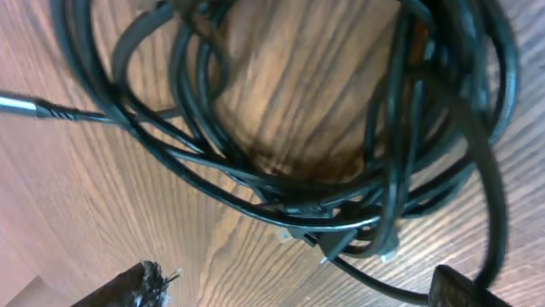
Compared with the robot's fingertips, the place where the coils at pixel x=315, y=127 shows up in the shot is higher.
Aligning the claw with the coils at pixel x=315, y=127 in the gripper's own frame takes 0.6 centimeters to the right and 2.3 centimeters up.
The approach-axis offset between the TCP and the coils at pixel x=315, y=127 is 6.2 centimeters.
